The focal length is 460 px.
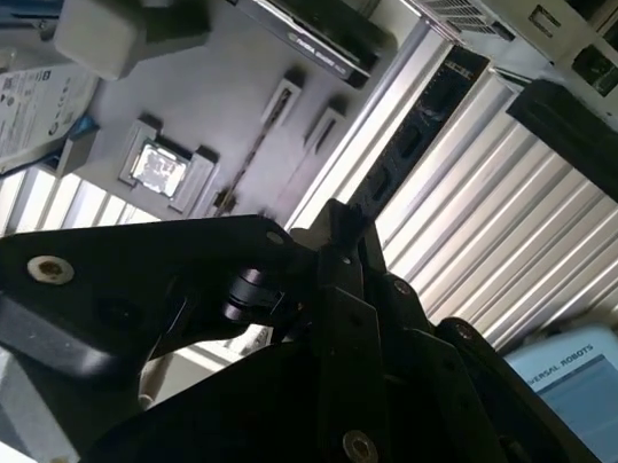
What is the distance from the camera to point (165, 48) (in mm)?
241

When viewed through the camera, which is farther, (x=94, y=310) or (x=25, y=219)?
(x=25, y=219)

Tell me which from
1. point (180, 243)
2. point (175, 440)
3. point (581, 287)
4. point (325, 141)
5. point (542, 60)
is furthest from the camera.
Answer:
point (581, 287)

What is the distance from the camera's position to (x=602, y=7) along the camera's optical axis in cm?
28.3

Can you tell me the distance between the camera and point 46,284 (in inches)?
2.81

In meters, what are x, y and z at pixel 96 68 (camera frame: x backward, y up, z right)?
(-0.198, 0.070, -0.090)

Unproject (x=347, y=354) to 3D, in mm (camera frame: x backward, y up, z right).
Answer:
(-79, -22, 7)

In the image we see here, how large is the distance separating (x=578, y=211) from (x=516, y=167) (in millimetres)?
69

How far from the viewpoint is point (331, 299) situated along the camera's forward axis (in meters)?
0.09

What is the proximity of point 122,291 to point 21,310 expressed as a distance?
0.049ft

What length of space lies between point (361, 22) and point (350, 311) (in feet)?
0.89

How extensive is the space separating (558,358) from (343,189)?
0.808 feet

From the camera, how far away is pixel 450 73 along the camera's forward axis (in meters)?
0.13

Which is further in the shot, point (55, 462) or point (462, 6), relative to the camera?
point (462, 6)

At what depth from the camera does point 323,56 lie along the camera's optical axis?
9.98 inches

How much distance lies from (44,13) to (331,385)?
254 mm

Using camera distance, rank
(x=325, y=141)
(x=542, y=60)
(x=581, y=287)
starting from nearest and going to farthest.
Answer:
(x=542, y=60)
(x=325, y=141)
(x=581, y=287)

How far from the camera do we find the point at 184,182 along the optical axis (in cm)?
35.4

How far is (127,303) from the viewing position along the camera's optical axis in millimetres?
76

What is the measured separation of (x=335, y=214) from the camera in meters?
0.15

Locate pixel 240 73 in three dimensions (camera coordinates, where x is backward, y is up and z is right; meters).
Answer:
(-0.326, 0.111, -0.048)

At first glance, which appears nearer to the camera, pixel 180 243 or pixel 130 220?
pixel 180 243

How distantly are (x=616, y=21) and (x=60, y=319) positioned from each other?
0.36 meters
